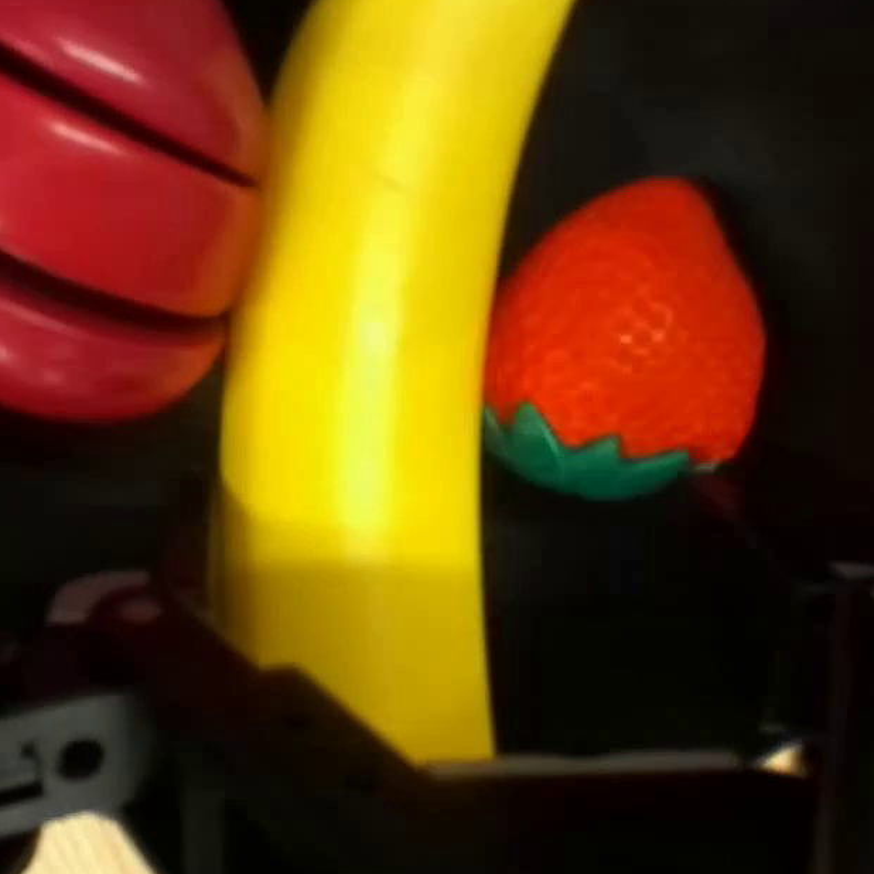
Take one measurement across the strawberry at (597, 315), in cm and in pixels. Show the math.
True size ≈ 4.5 cm
Endpoints: (559, 224), (667, 484)
Size in the image = √((667 − 559)² + (484 − 224)²) = 282 px
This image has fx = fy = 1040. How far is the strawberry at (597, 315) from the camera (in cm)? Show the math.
Distance from the camera = focal length × true size ÷ size in the image = 1040 × 4.5 ÷ 282 = 16.6 cm
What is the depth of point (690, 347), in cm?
16.0
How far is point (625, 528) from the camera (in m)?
0.169
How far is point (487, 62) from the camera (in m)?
0.133
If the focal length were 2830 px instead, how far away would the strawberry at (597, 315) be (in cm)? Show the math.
Distance from the camera = focal length × true size ÷ size in the image = 2830 × 4.5 ÷ 282 = 45.2 cm
